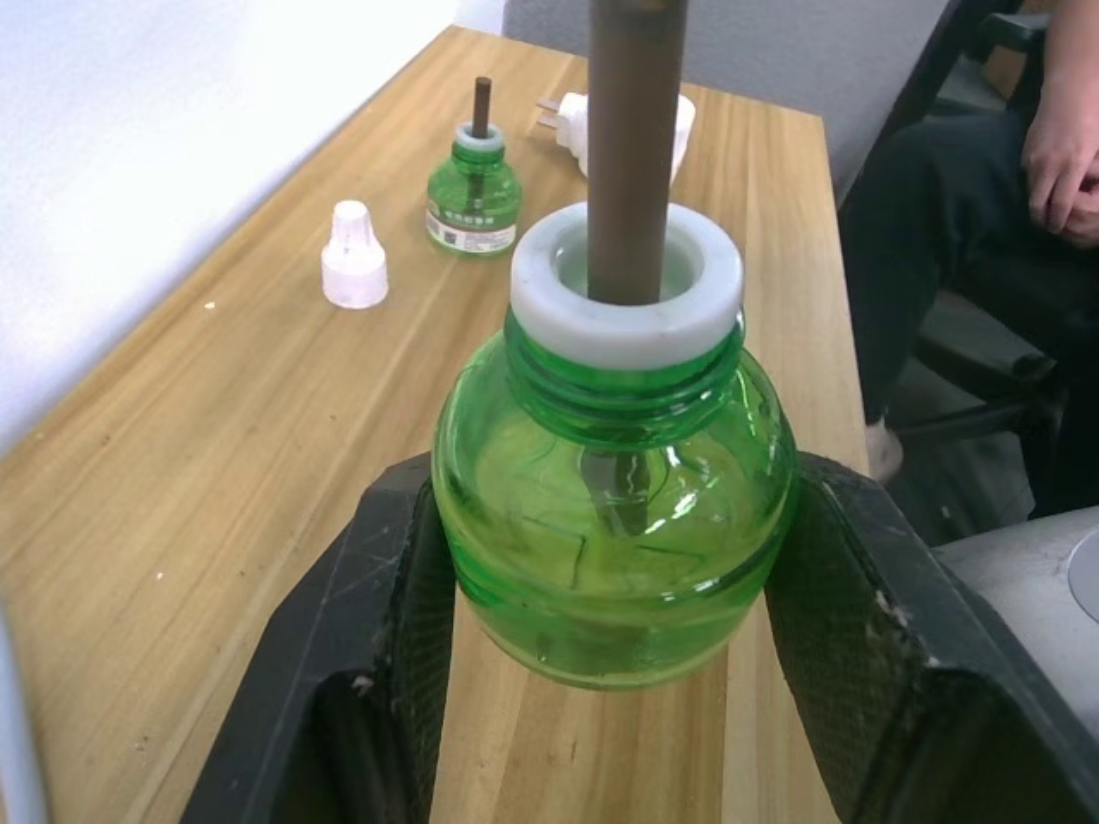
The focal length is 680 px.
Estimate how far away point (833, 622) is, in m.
0.070
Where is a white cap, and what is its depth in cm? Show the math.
Pixel: (352, 258)
Edge pixels: (354, 201), (354, 309)
Size in the image = 309 - 201 = 108 px
Real size ≈ 4.0 cm
Distance from the camera = focal length · real size / size in the image = 680 · 4.0 / 108 = 25.2 cm
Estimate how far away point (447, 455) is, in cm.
7.6
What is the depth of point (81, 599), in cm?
17.0
